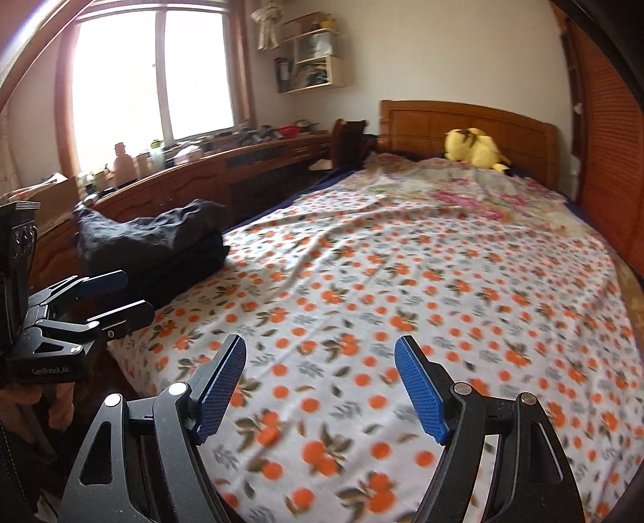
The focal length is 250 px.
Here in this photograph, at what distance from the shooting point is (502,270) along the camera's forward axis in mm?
419

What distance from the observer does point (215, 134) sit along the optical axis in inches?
55.03

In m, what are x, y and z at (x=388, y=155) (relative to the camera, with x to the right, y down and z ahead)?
(0.441, -0.787, 1.468)

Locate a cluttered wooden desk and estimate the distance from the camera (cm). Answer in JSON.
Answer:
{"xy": [201, 169], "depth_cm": 95.7}

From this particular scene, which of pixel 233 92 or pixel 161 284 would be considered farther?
pixel 233 92

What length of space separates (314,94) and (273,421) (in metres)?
2.26

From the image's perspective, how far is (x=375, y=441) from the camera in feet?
0.63

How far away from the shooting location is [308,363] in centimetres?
28.7

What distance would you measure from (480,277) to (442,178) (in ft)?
3.31

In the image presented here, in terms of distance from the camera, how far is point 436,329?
0.31 m

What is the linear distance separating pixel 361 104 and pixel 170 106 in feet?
4.59

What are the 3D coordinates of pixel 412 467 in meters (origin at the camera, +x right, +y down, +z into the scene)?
(0.081, 0.169, 0.161)

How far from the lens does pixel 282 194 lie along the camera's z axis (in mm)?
1460

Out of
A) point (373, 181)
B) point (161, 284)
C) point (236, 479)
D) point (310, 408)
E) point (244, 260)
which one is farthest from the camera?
point (373, 181)

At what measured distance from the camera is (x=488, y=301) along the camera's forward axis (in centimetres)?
34.7

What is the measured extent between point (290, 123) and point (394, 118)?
0.89m

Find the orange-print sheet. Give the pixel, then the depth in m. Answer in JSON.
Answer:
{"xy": [402, 281], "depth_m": 0.423}

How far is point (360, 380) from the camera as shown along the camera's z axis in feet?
0.85

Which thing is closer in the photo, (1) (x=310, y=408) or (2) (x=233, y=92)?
(1) (x=310, y=408)
